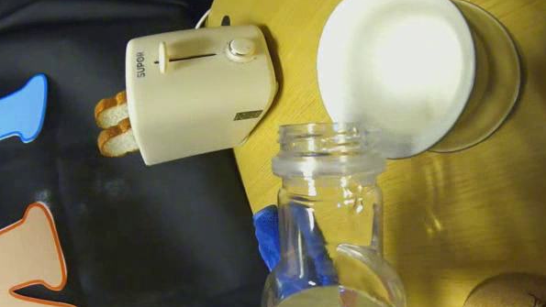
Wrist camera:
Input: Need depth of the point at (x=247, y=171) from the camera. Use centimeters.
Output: It's 46.9 centimeters away.
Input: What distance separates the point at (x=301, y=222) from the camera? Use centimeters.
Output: Roughly 8.9 centimeters.
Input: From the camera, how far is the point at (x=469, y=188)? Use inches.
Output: Roughly 5.0 inches.
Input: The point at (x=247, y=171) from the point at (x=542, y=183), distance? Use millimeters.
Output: My estimate is 412 millimeters.
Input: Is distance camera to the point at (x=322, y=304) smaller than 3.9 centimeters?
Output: No.
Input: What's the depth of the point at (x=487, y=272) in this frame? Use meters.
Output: It's about 0.114 meters away.
